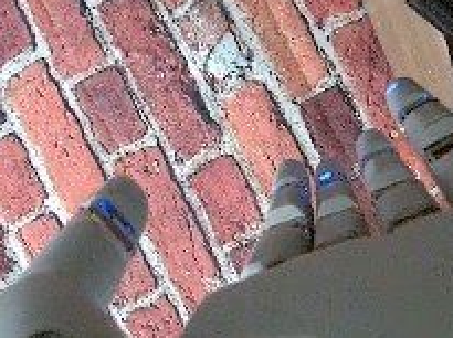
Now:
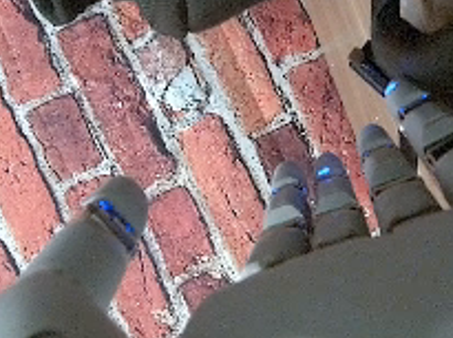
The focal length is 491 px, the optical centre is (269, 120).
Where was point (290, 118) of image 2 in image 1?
[334, 81]
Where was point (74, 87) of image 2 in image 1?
[117, 59]
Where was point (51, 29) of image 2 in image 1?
[93, 3]
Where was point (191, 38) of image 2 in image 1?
[230, 4]
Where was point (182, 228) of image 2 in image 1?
[229, 197]
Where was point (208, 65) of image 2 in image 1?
[250, 30]
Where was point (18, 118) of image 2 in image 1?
[65, 92]
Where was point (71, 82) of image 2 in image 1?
[114, 54]
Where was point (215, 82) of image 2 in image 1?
[257, 48]
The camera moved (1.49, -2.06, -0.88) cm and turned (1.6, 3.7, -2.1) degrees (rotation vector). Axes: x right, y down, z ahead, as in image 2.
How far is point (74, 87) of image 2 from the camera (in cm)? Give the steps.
Same point in image 1: (117, 59)
Lens distortion: small, but non-square pixels can throw off triangulation
Depth by eye ≈ 55.5 cm
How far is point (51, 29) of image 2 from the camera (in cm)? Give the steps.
Same point in image 1: (93, 3)
Lens distortion: small, but non-square pixels can throw off triangulation
Depth by eye ≈ 55.7 cm
